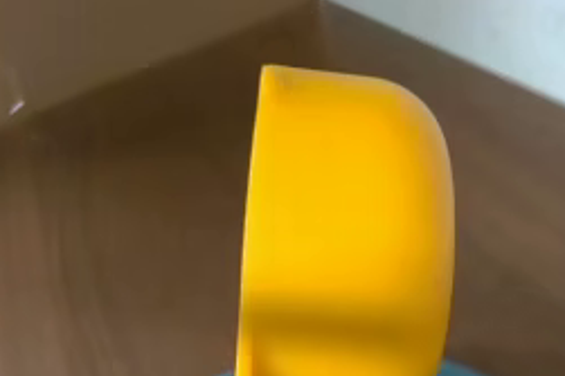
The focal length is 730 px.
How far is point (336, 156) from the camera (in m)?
0.101
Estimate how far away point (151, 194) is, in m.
0.650
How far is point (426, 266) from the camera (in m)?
0.098
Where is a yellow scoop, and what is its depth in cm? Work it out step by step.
Pixel: (350, 246)
Opposite edges: (242, 290), (449, 304)
Apparent size = √((449 - 242)² + (304 - 290)²) = 207 px
Real size ≈ 2.9 cm
Distance = focal length × real size / apparent size = 730 × 2.9 / 207 = 10.2 cm
